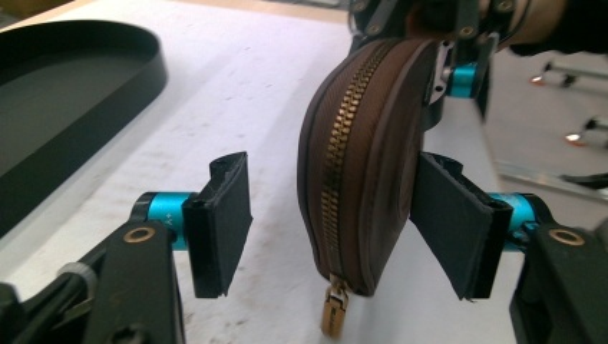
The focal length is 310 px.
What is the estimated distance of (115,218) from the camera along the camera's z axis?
183 millimetres

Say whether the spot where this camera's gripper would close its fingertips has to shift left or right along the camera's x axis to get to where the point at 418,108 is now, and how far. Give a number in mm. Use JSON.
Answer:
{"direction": "right", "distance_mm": 26}

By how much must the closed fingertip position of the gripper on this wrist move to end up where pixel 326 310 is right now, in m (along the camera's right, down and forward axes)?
(0.000, 0.053, 0.022)

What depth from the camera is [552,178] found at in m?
1.181

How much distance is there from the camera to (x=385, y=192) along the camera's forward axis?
0.088m

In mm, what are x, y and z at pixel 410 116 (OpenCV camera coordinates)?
(32, -16, 93)

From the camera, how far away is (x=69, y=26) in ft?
1.019

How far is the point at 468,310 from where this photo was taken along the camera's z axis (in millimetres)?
158

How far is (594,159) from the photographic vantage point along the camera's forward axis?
1.279 metres

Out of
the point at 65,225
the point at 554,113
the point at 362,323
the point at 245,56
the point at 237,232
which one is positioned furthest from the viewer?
the point at 554,113

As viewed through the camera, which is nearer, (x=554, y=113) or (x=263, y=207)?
(x=263, y=207)

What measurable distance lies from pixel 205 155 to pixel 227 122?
1.64 inches

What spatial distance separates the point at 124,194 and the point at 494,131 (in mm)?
1538

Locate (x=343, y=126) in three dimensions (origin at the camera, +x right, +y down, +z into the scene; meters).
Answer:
(0.010, -0.012, 0.083)

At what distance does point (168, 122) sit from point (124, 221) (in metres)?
0.098

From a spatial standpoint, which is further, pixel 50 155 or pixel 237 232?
pixel 50 155

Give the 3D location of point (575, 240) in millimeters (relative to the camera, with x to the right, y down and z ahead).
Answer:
(57, 14, 64)

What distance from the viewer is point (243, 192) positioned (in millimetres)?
99

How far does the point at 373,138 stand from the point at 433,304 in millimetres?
119

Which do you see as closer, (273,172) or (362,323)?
(362,323)

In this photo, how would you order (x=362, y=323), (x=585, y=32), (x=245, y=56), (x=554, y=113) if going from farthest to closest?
(x=554, y=113)
(x=245, y=56)
(x=585, y=32)
(x=362, y=323)

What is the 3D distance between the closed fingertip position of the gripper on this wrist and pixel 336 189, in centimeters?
2.9

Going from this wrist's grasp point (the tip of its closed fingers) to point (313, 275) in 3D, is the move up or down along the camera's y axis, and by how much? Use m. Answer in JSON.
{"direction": "down", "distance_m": 0.048}

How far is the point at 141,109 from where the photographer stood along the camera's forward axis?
257mm

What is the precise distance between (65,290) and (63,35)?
0.357 meters

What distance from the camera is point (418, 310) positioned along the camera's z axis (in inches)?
6.14

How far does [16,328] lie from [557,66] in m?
2.319
